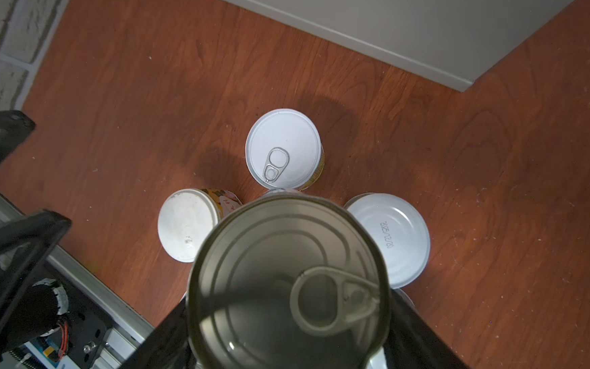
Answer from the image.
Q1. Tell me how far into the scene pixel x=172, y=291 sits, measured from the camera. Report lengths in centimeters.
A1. In camera coordinates, pixel x=172, y=291 has a depth of 30.4 centimeters.

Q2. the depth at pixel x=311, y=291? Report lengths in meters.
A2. Pixel x=311, y=291 has a depth from the camera of 0.084 meters.

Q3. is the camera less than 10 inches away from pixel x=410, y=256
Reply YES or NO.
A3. YES

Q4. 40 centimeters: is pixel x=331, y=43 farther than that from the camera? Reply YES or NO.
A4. NO

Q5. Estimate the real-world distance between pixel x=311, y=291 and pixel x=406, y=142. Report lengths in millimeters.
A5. Taking depth into account, pixel x=311, y=291 and pixel x=406, y=142 are 223 millimeters apart.

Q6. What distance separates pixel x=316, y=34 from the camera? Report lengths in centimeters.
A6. Looking through the camera, pixel x=316, y=34 is about 27.4 centimeters away.

